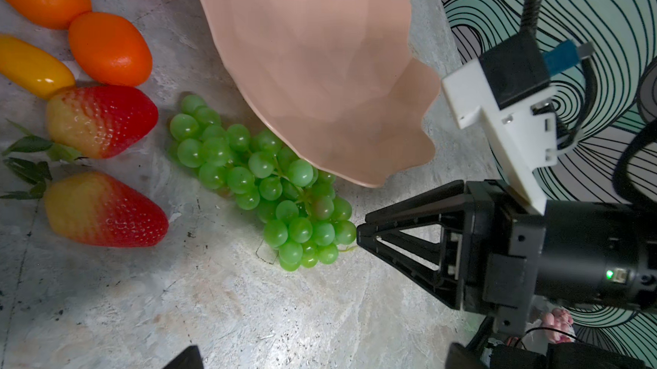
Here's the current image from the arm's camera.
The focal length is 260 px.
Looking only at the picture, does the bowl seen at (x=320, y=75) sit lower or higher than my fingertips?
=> higher
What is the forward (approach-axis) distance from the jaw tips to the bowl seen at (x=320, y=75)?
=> 0.248 m
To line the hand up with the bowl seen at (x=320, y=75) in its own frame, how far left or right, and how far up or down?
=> left by 0.004 m, up by 0.084 m
